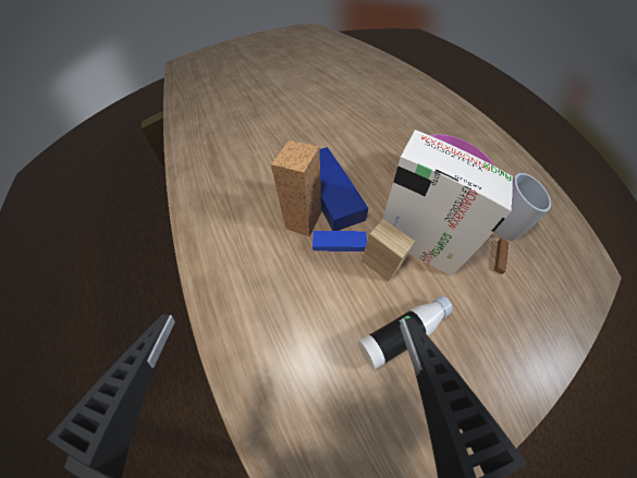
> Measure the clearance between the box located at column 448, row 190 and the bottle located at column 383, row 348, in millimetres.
about 52 mm
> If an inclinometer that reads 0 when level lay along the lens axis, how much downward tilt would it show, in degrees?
about 59 deg
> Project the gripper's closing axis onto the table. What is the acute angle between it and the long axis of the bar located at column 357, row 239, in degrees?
about 3 deg
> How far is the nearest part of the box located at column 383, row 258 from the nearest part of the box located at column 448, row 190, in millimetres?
about 17 mm
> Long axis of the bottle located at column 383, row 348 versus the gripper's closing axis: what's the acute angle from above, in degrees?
about 25 deg
